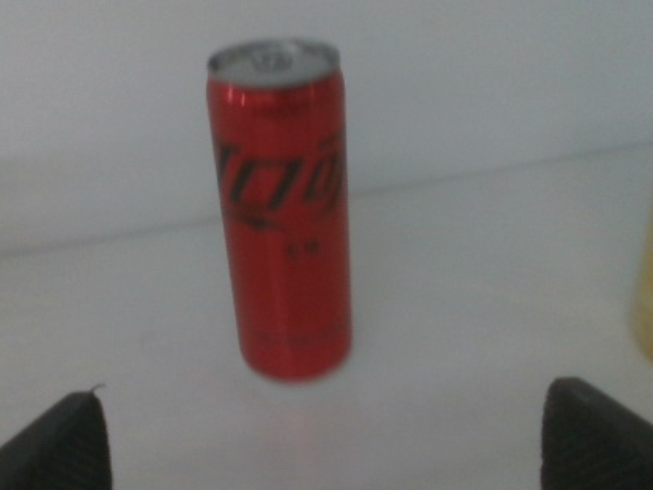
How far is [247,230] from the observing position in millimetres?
289

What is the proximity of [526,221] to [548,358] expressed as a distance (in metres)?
0.134

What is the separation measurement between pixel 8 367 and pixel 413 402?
0.661 ft

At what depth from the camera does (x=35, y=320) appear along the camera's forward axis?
0.388 meters

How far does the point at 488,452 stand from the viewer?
0.296 m

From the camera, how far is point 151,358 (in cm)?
35.6

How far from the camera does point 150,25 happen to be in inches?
16.58

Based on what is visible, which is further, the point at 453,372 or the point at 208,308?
the point at 208,308

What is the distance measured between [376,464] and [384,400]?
0.038 metres

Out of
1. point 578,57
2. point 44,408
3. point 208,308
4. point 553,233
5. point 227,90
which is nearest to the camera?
point 227,90

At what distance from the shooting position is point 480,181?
50.9 centimetres

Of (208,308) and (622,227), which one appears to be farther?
(622,227)

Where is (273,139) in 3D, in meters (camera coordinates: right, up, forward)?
(-0.020, 0.039, 0.264)

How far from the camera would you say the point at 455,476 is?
0.938 ft

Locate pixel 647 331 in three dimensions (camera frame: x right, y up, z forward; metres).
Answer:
(0.153, -0.041, 0.344)

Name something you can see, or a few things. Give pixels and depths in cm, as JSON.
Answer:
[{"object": "upright red soda can", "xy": [280, 208], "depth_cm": 27.9}]

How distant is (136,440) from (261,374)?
0.066m

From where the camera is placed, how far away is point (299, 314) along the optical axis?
1.019 ft
